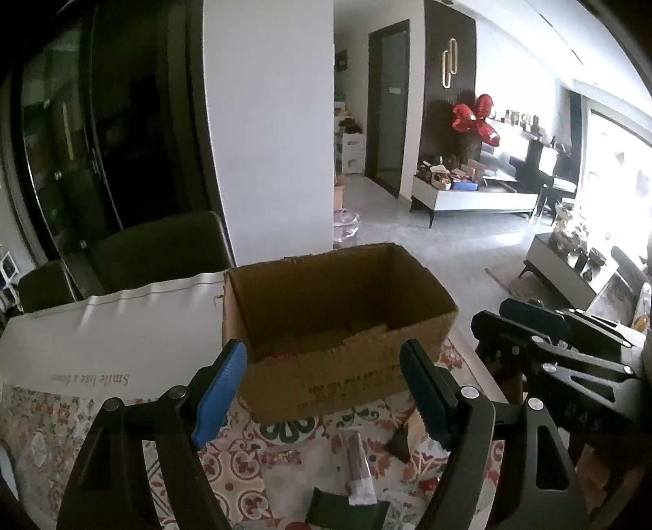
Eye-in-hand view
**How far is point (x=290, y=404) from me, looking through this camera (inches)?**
Depth: 9.6in.

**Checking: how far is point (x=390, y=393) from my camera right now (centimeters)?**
I'd say 30.3cm.

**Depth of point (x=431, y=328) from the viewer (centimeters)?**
The depth is 22.4cm.

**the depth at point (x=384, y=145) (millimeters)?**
That's 2788mm.

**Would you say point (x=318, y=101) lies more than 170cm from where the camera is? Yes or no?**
No.

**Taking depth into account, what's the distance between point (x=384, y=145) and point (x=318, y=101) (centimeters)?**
Approximately 214.7cm.

